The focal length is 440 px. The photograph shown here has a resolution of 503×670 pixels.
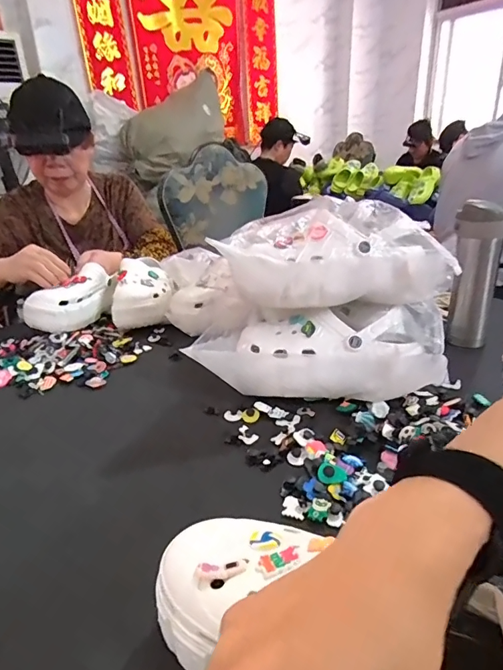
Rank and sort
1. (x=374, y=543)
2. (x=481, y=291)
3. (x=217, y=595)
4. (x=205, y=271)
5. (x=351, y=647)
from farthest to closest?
(x=205, y=271) > (x=481, y=291) > (x=217, y=595) > (x=374, y=543) > (x=351, y=647)

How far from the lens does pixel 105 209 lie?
1100mm

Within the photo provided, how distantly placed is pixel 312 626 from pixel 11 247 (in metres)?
1.081

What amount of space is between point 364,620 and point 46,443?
0.531m

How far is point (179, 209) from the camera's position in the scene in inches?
60.53

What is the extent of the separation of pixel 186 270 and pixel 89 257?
207mm

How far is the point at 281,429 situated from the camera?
1.756 feet

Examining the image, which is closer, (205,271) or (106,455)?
(106,455)

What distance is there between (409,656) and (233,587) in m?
0.138

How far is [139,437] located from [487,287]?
0.572 meters

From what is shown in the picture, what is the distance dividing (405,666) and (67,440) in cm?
53.5

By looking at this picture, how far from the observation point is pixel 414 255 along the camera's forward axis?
555 mm

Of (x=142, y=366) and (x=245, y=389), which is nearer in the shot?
(x=245, y=389)

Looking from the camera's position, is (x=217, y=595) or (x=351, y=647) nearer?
(x=351, y=647)

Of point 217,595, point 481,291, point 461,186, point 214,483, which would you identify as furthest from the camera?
point 461,186

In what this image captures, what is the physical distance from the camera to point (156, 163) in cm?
260.1

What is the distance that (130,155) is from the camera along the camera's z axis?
2.623 m

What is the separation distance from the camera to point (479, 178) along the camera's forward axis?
1.430m

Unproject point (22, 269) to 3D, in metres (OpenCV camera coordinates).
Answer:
(-0.414, -0.119, 0.790)

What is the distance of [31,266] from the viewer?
0.787 metres

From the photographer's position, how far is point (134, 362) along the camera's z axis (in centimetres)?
72.9

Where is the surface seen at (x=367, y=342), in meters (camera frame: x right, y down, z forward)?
(0.148, 0.009, 0.555)

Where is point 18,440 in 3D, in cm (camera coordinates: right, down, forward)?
(-31.3, 14.2, 58.6)
